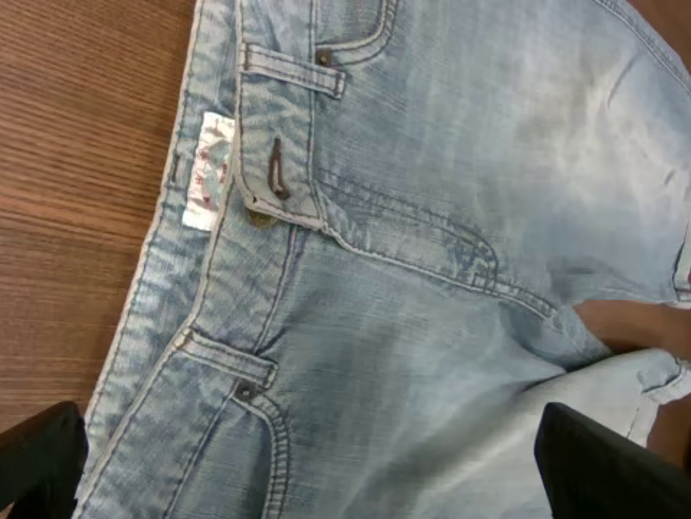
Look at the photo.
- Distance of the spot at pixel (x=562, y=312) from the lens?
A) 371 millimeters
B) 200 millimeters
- A)
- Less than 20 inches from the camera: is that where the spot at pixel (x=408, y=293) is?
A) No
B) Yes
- B)
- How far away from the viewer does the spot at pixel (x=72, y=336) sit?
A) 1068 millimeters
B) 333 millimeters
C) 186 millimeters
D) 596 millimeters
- C)
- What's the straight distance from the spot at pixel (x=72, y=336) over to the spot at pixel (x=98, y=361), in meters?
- 0.015 meters
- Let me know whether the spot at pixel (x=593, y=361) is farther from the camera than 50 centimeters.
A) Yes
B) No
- B)
